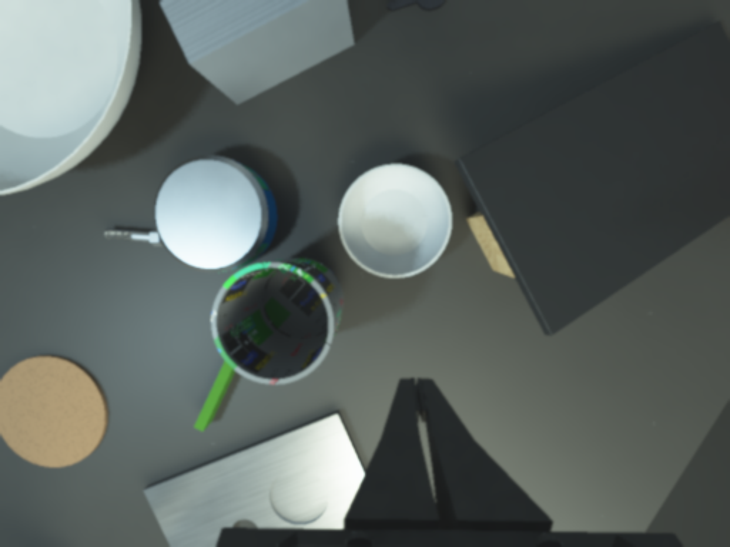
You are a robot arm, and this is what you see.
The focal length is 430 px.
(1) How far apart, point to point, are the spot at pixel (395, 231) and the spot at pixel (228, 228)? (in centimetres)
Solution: 12.4
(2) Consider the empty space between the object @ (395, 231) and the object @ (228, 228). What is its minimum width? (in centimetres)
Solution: 5.2
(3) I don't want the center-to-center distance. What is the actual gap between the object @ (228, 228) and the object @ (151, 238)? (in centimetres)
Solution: 0.7
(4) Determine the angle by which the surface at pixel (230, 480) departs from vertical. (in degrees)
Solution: 90
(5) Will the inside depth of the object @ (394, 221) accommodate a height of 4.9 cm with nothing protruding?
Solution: no
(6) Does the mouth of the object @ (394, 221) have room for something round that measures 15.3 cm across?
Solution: no
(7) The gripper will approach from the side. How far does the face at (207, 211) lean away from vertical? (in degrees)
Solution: 90
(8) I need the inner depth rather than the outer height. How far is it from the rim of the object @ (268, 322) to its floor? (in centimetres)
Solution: 9.1
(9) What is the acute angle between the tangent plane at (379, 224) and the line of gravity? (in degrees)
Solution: 90
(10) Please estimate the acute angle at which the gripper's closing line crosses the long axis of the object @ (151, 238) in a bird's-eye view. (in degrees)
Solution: 4
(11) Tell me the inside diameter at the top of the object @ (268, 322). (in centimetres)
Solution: 6.8
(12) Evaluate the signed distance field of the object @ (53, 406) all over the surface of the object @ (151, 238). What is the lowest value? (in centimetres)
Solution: 11.0
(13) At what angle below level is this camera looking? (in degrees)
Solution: 84
